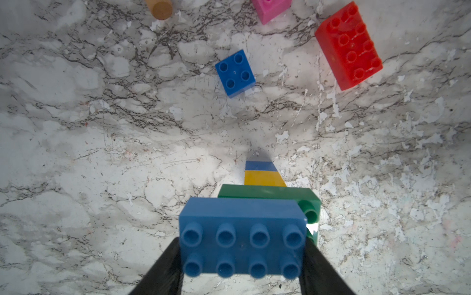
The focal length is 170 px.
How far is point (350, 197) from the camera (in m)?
0.194
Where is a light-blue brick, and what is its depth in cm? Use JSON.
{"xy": [242, 237], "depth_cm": 8.0}
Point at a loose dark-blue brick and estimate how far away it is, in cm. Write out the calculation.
Pixel: (235, 73)
Opposite edges: (220, 80), (250, 67)
Size in the image = √((250 − 220)² + (80 − 67)²) = 33 px
Actual size ≈ 3.1 cm
Depth = focal length × actual size ÷ size in the image = 170 × 3.1 ÷ 33 = 16.0 cm
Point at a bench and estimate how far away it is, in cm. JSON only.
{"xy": [102, 153], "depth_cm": 20.7}
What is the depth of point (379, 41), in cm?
16.7
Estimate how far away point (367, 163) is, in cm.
18.7
